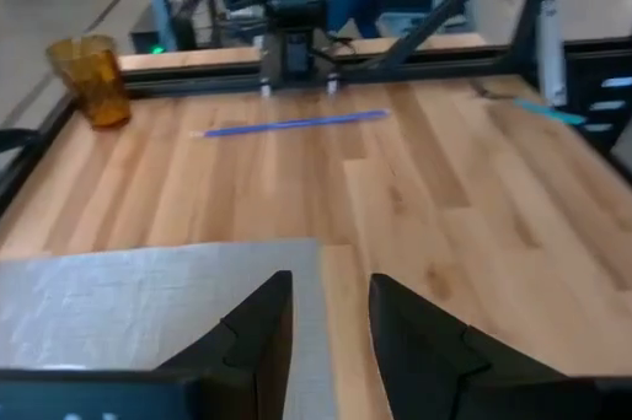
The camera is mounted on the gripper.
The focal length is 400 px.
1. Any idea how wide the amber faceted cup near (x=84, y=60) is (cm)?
7.5 cm
